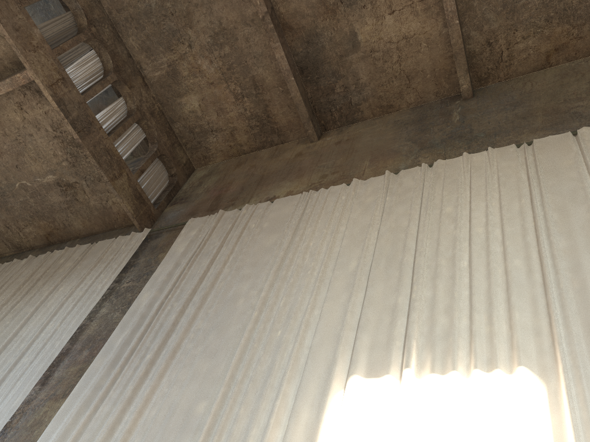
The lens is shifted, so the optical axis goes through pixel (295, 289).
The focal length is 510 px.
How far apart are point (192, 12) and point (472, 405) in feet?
30.8

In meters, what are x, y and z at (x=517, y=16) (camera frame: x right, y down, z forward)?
(3.87, -4.76, 8.83)

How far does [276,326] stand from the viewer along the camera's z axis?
20.9 ft

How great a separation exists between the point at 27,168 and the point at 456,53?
9.09 m

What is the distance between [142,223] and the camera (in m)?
10.7

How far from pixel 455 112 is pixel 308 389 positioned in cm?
658

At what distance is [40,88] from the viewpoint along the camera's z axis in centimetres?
891

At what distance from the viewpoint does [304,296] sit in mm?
6631

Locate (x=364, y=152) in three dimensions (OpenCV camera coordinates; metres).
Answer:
(1.32, -2.61, 9.61)

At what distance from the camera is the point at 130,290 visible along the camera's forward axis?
9.04 metres

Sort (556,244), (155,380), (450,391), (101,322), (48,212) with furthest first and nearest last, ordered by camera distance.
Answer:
1. (48,212)
2. (101,322)
3. (155,380)
4. (556,244)
5. (450,391)

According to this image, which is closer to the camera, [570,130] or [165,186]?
[570,130]

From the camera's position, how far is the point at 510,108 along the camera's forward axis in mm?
8656

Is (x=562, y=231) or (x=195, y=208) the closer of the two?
(x=562, y=231)

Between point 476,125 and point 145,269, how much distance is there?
21.1 feet

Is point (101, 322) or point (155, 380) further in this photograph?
point (101, 322)

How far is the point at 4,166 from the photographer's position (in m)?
11.2

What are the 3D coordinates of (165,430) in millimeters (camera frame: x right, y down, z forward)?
(-1454, 1591, 5692)

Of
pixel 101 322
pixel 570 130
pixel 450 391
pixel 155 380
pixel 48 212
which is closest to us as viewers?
pixel 450 391

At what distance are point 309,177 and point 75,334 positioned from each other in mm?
5075

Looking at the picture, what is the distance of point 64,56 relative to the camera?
32.3ft

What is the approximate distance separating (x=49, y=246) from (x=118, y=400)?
7.53 m

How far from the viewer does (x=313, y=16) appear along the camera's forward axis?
9.62 m
